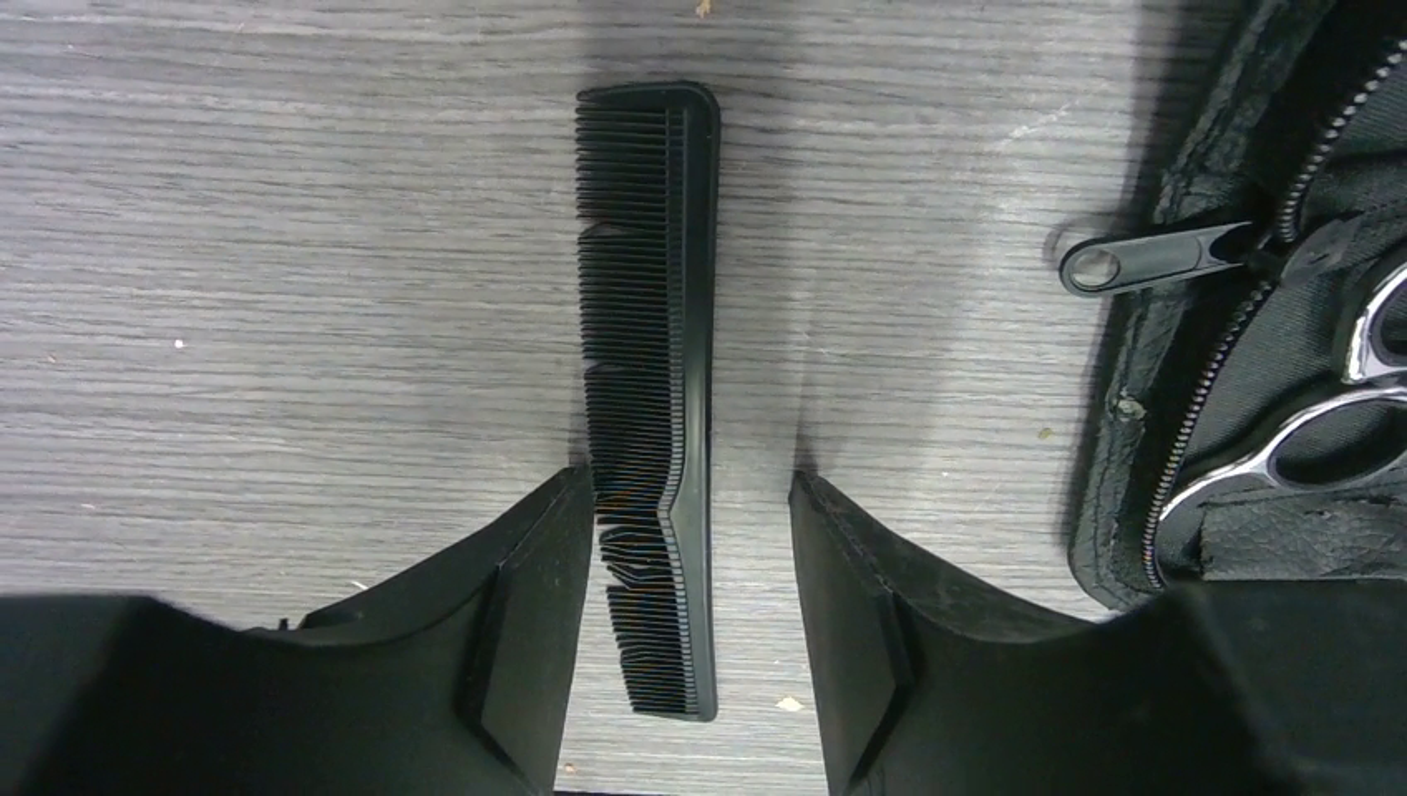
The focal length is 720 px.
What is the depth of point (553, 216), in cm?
11.4
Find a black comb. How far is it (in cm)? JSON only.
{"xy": [647, 125], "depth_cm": 10.4}
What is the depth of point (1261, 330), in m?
0.12
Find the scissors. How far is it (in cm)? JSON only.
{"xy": [1374, 365], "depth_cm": 11.5}
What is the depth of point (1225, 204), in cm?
10.4
